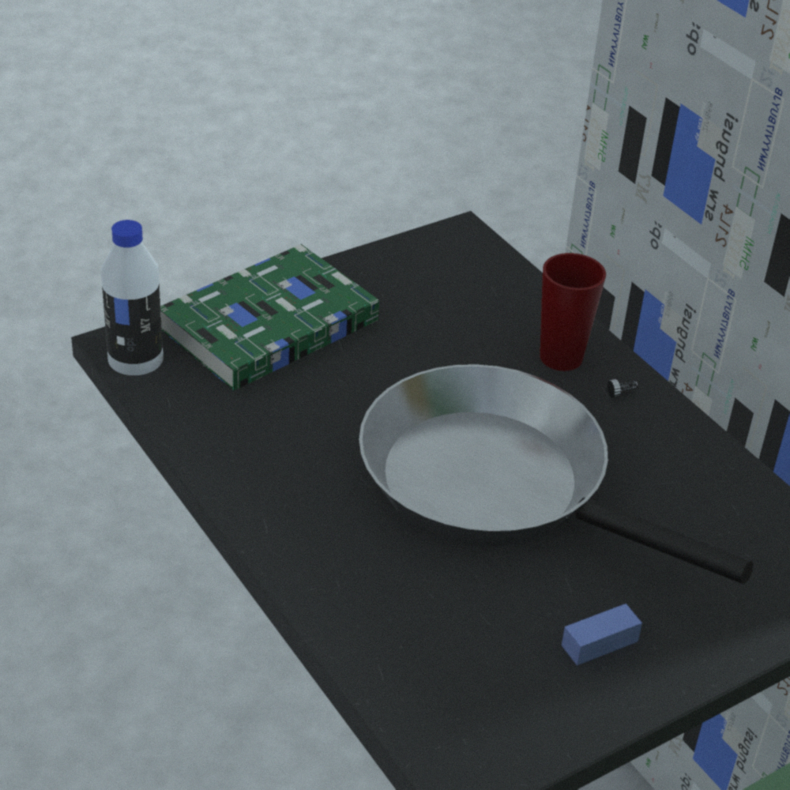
Q: Could you estimate how far the cup at (569,308) is from the camera? No need to be exact. Use a full sentence.
A: The estimated depth of the cup at (569,308) from the camera is 1.6 meters.
Q: How far is the bottle at (131,302) from where the picture was taken? No need to be exact. Use a full sentence.
A: The distance from the camera to the bottle at (131,302) is 1.6 meters.
Q: Checking: how far is the book at (268,315) from my camera right now? No need to be exact. Use a full sentence.
A: The estimated depth of the book at (268,315) from the camera is 1.7 meters.
Q: How much more distant from the viewpoint is pixel (617,394) than pixel (450,687)? No need to be exact. Use a full sentence.
A: Relative to the camera, pixel (617,394) is deeper than pixel (450,687) by 0.3 meters.
